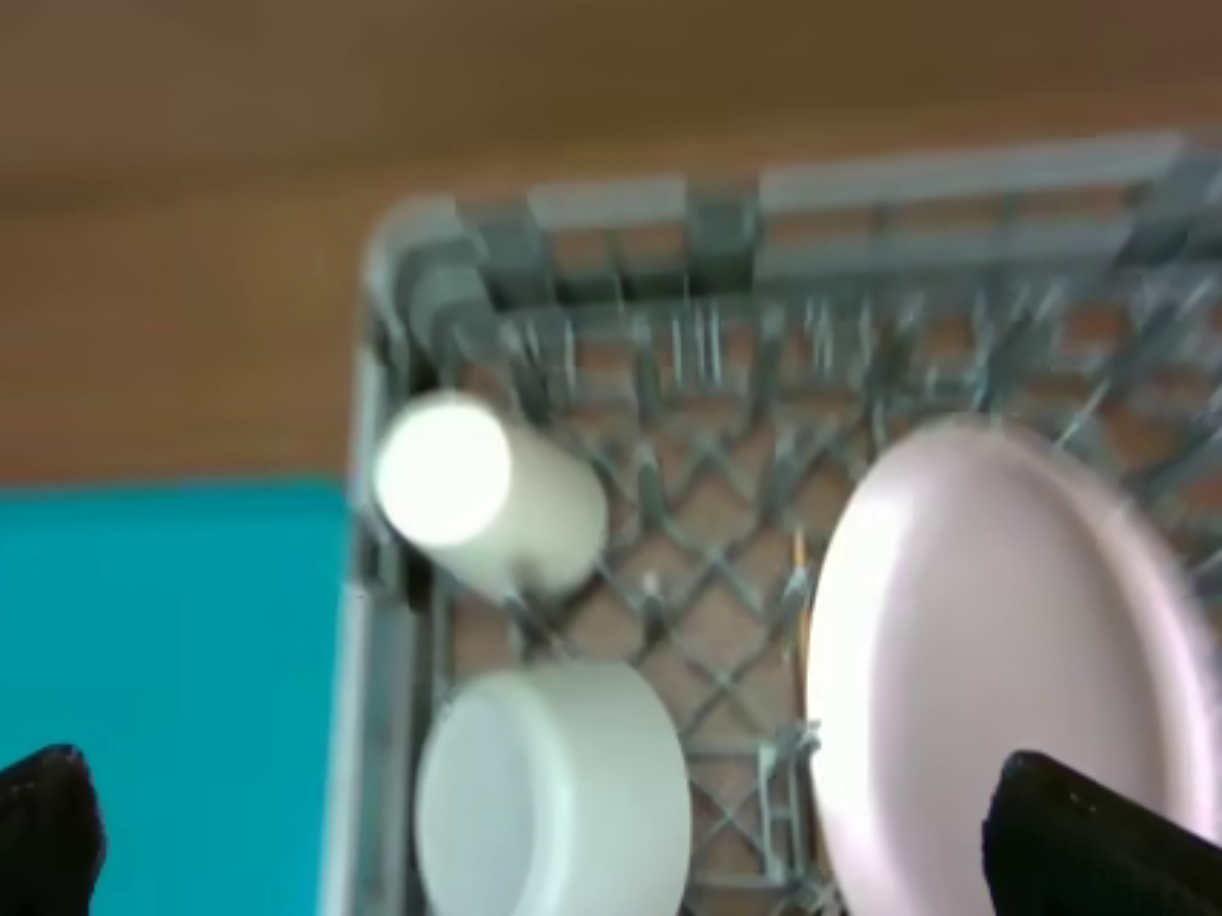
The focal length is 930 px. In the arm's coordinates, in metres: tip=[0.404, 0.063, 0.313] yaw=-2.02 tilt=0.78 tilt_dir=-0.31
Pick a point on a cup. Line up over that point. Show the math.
Cup: at (476, 493)
Where the gripper would land: (633, 802)
Error right in the picture ≈ -0.054 m
Error up in the picture ≈ 0.104 m
Picture right, in the arm's axes = (cos(yaw), sin(yaw)) = (cos(-2.02), sin(-2.02)) = (-0.434, -0.901)
Picture up, in the arm's axes = (-sin(yaw), cos(yaw)) = (0.901, -0.434)
Move = error right × picture right + error up × picture up = -0.054 × (-0.434, -0.901) + 0.104 × (0.901, -0.434) = (0.117, 0.004) m
Target = tip + move = (0.404, 0.063) + (0.117, 0.004) = (0.521, 0.067) m
Length of the move = √(0.117² + 0.004²) = 0.117 m
Lined up to begin with (within 0.02 m)? 0.117 ≥ 0.02, so no
